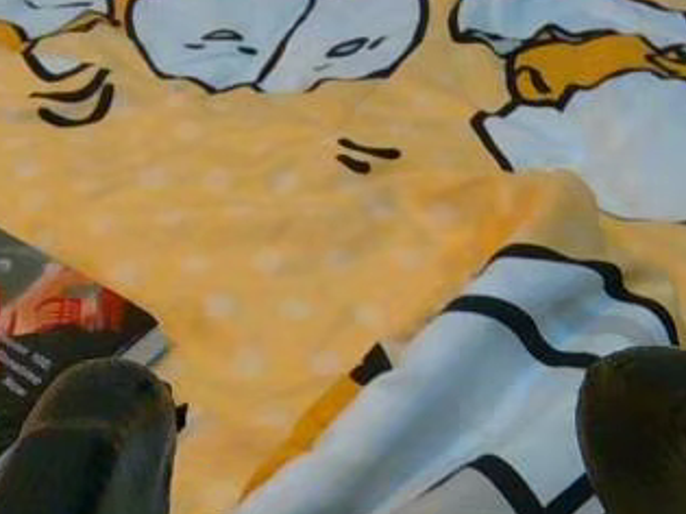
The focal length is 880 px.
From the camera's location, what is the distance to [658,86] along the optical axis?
436mm

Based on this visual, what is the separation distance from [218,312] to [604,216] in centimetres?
16.1

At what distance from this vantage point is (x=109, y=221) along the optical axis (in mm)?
339

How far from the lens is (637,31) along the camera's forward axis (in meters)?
0.49

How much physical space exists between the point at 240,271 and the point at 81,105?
148 millimetres

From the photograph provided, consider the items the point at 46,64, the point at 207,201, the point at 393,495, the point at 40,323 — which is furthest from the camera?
the point at 46,64

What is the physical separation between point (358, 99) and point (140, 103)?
10.3 cm

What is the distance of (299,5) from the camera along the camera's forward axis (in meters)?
0.55

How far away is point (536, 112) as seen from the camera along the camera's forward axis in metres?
0.43

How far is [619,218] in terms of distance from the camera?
358mm

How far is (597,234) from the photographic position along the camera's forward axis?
0.27 m

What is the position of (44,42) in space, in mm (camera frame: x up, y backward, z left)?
(120, -514, 170)

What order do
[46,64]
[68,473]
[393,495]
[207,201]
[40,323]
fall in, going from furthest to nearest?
1. [46,64]
2. [207,201]
3. [40,323]
4. [393,495]
5. [68,473]

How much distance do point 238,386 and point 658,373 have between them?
0.20 m

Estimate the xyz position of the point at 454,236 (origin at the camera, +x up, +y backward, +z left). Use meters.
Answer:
(0.006, -0.327, -0.040)

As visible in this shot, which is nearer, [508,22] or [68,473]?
[68,473]

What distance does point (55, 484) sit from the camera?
6.9 cm

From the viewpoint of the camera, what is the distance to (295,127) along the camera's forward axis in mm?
392

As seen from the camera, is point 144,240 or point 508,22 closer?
point 144,240

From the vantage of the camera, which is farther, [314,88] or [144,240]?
[314,88]

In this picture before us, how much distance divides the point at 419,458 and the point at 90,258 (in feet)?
0.54

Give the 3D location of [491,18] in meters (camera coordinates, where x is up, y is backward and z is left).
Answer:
(0.128, -0.501, -0.080)

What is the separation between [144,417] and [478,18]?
44.5 cm
